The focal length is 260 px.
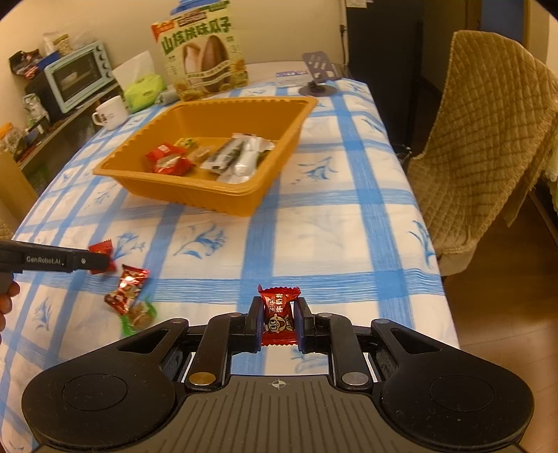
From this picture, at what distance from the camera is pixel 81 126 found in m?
1.039

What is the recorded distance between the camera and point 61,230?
1.108 feet

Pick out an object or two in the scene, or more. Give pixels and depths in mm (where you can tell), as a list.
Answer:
- green candy (138, 315): 206 mm
- sunflower-seed bag (202, 52): 492 mm
- phone stand (319, 75): 462 mm
- red-brown candy (127, 287): 229 mm
- toaster oven (76, 75)
- quilted chair (488, 139): 474 mm

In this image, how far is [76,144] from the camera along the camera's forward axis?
3.680ft

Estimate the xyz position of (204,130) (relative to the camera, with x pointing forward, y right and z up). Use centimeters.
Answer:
(41.5, -12.8, 19.3)

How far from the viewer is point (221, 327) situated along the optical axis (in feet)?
0.274

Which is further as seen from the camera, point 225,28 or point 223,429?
point 225,28

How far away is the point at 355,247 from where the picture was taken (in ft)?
0.786

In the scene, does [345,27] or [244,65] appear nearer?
[244,65]

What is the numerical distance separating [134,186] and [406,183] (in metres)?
0.356

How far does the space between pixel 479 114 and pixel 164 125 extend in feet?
2.485

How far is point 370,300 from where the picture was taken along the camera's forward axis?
0.204m

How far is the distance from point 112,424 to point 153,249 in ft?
0.864

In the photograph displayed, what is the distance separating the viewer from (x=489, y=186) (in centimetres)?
49.8

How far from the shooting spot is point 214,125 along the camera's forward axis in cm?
40.3

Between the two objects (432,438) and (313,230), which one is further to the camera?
(313,230)

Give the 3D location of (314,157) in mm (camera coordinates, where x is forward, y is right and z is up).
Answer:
(340, 49, 114)

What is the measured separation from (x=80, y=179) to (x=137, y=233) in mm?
326
